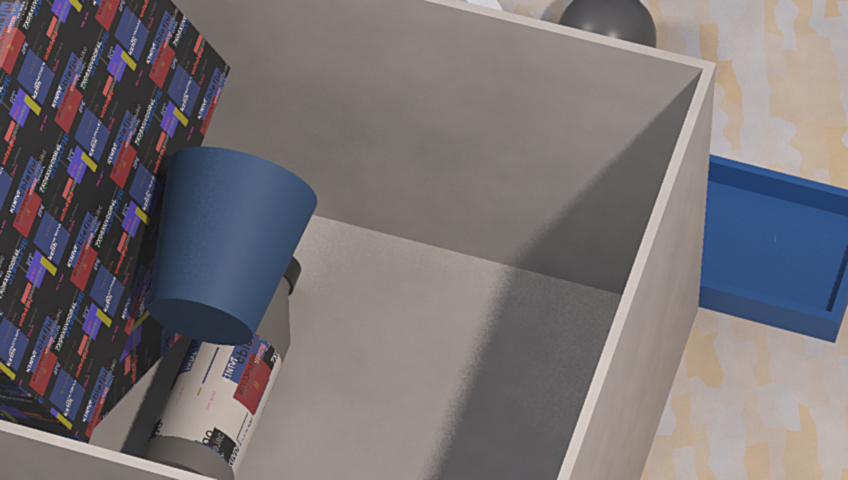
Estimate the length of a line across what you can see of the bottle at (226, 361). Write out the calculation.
True span: about 4.9 cm
Edge pixels: (189, 345), (274, 381)
Apparent span = sqrt((274 - 189)^2 + (381 - 345)^2) = 92 px
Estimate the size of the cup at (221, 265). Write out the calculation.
True span: about 9.8 cm
Edge pixels: (203, 341), (250, 154)
Apparent span = sqrt((250 - 203)^2 + (341 - 154)^2) = 193 px
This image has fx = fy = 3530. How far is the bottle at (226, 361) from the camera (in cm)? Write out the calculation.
Depth = focal length * true span / apparent span = 3530 * 4.9 / 92 = 188.0 cm
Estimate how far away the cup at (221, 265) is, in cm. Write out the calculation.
Depth = focal length * true span / apparent span = 3530 * 9.8 / 193 = 179.2 cm
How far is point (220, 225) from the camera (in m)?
1.71
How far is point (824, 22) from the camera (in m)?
2.02
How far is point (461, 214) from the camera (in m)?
1.90
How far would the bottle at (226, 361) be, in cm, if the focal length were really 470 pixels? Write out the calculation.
Depth = focal length * true span / apparent span = 470 * 4.9 / 92 = 25.0 cm
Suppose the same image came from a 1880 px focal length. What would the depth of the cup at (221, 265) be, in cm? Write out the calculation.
Depth = focal length * true span / apparent span = 1880 * 9.8 / 193 = 95.5 cm
